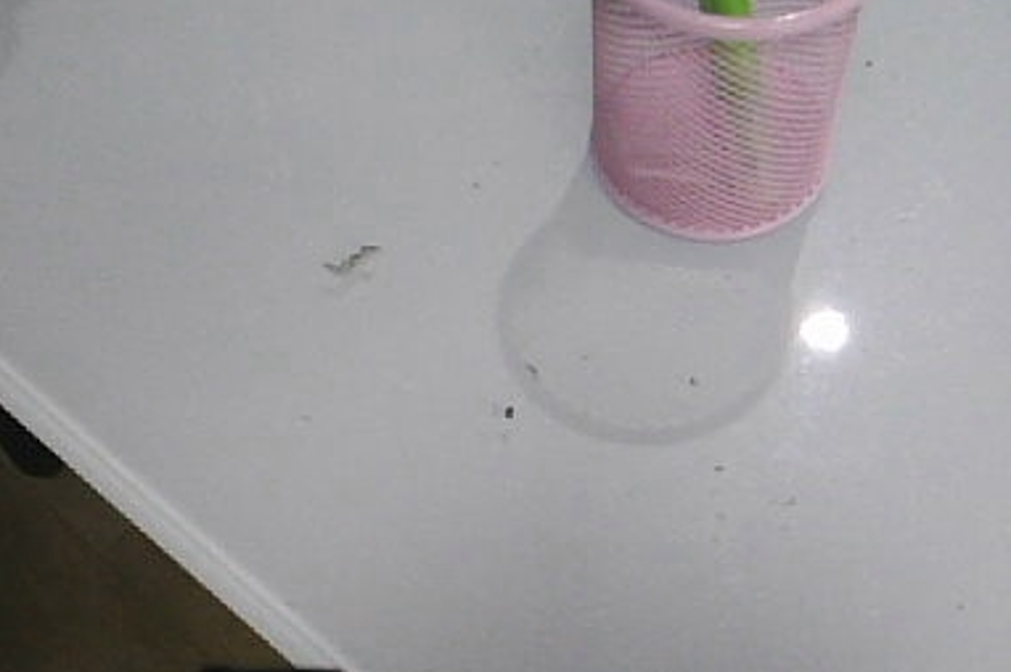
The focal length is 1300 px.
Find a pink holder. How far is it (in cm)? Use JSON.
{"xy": [715, 107], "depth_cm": 36.9}
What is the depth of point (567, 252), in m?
0.420
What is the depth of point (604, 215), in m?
0.427
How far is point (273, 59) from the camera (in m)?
0.453
